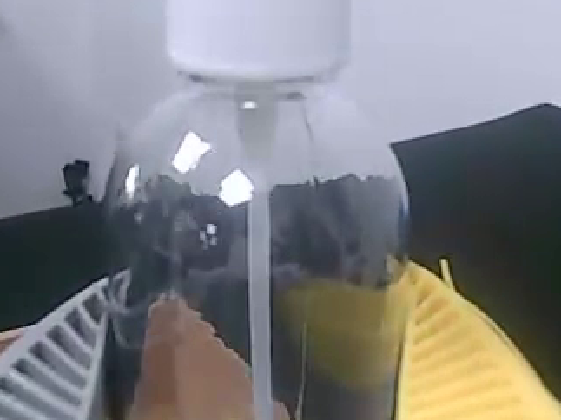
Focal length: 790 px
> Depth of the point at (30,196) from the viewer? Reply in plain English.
About 1.905 meters.
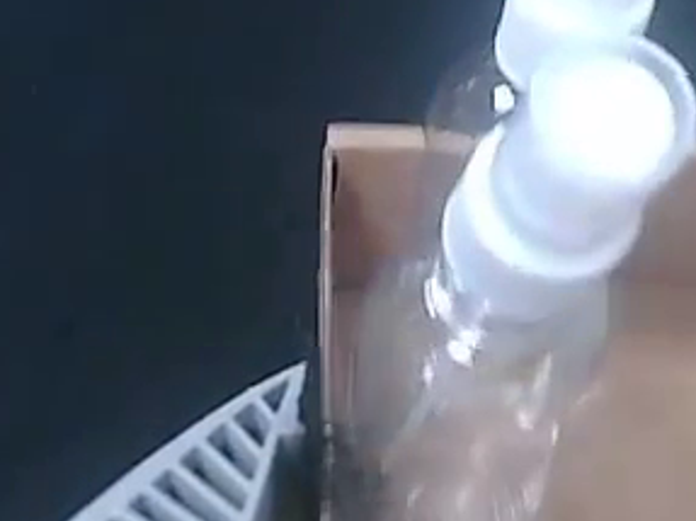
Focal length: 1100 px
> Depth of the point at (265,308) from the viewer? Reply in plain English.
About 0.268 meters.
